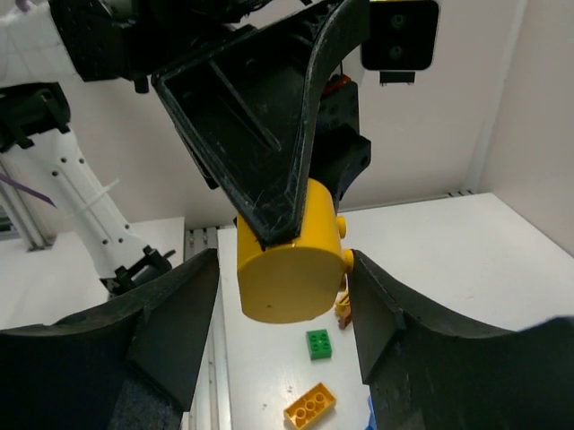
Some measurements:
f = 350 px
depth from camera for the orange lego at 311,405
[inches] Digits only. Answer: 18
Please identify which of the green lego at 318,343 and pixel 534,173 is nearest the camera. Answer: green lego at 318,343
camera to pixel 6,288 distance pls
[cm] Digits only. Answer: 64
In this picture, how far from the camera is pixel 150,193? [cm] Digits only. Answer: 76
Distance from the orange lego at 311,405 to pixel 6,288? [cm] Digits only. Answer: 59
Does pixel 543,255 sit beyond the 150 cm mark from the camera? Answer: no
